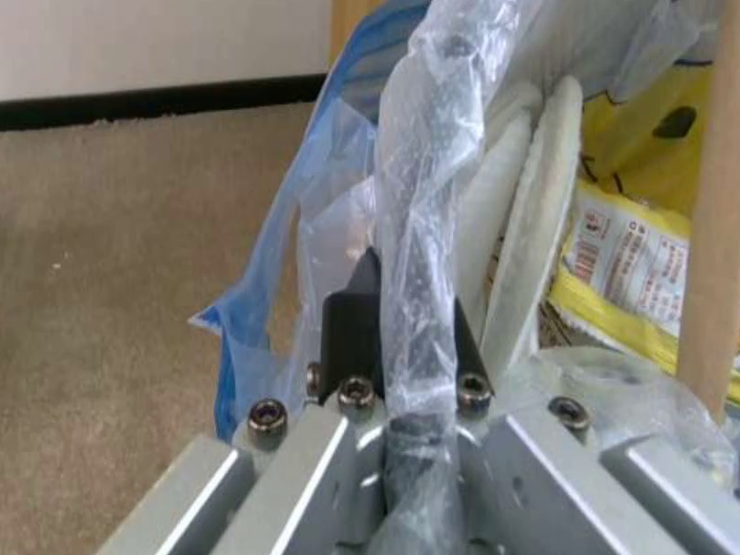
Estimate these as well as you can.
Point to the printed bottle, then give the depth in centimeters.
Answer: no printed bottle in view
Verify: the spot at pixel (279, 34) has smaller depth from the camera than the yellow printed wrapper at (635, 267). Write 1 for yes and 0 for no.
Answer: 0
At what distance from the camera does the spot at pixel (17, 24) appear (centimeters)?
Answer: 77.1 cm
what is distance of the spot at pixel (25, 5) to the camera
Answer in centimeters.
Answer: 76.1 cm
